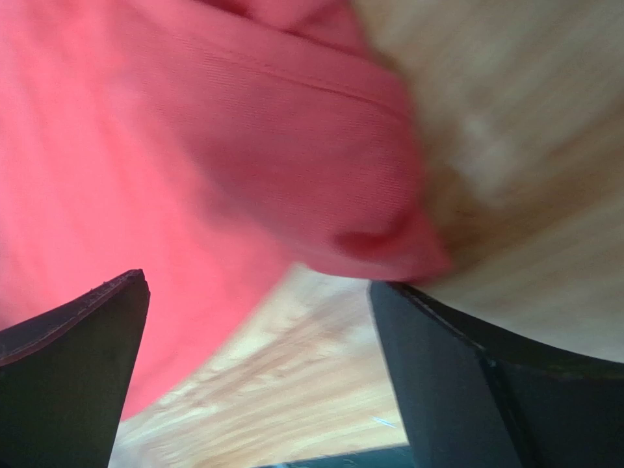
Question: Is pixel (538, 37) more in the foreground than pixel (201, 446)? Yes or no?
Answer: yes

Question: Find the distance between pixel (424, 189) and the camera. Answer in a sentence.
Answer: From where the picture was taken, pixel (424, 189) is about 5.1 inches away.

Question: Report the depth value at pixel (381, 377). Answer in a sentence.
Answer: Pixel (381, 377) lies at roughly 7.0 inches from the camera.

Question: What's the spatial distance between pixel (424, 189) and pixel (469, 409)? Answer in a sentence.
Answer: The direct distance between pixel (424, 189) and pixel (469, 409) works out to 2.5 inches.

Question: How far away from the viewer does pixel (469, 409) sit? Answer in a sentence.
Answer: Looking through the camera, pixel (469, 409) is about 3.4 inches away.

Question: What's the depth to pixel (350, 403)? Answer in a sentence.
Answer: Looking through the camera, pixel (350, 403) is about 7.7 inches away.

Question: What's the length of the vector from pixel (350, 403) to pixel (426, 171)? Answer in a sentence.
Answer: Between pixel (350, 403) and pixel (426, 171), the distance is 4.7 inches.

